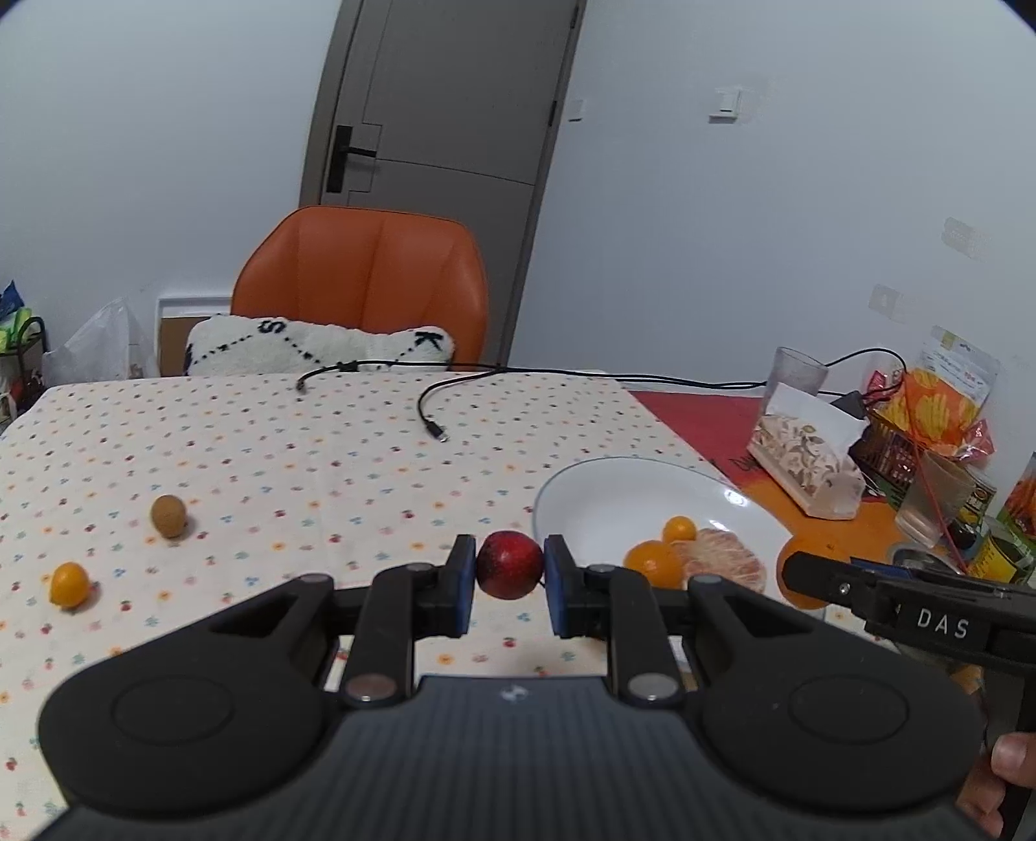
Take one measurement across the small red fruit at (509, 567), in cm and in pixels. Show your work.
Real span: about 2.1 cm
Opposite edges: (507, 600), (512, 530)
Apparent span = sqrt((512 - 507)^2 + (600 - 530)^2) = 70 px
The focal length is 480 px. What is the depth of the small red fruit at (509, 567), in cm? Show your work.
Distance = focal length * real span / apparent span = 480 * 2.1 / 70 = 14.4 cm
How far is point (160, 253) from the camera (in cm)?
121.2
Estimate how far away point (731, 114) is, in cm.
88.7
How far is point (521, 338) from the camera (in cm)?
189.5
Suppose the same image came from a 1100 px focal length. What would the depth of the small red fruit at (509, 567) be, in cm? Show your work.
Distance = focal length * real span / apparent span = 1100 * 2.1 / 70 = 33.0 cm
